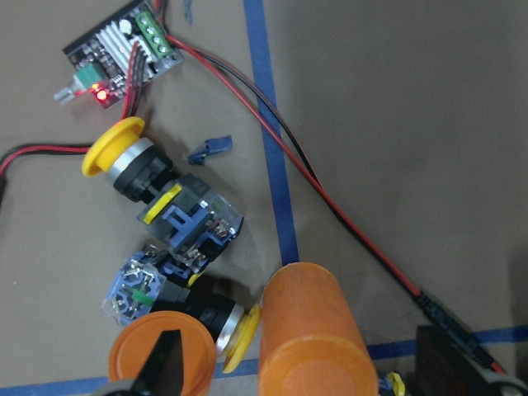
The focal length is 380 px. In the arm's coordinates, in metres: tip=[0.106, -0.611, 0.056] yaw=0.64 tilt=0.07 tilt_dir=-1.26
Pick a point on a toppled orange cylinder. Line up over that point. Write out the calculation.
Toppled orange cylinder: at (314, 355)
Going straight down, the gripper lands at: (295, 336)
Gap right in the image ≈ 0.006 m
Gap up in the image ≈ 0.004 m
Image right, in the arm's axes = (cos(yaw), sin(yaw)) = (cos(0.64), sin(0.64)) = (0.802, 0.597)
Image up, in the arm's axes = (-sin(yaw), cos(yaw)) = (-0.597, 0.802)
Move = gap right × image right + gap up × image up = 0.006 × (0.802, 0.597) + 0.004 × (-0.597, 0.802) = (0.002, 0.007) m
New position = tip + move = (0.106, -0.611) + (0.002, 0.007) = (0.108, -0.604) m
Distance to move = √(0.002² + 0.007²) = 0.007 m
Lined up before moving (within 0.02 m)? 0.007 < 0.02, so yes
